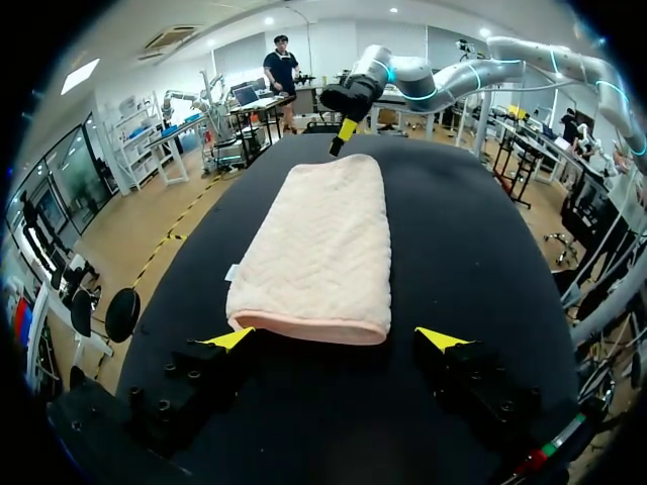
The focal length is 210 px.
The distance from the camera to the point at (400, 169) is 17.8 inches.
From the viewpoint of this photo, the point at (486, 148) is 99.8 inches away.
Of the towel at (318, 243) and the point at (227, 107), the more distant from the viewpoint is the point at (227, 107).
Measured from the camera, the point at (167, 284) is 10.2 inches away.
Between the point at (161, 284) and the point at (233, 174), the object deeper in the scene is the point at (233, 174).
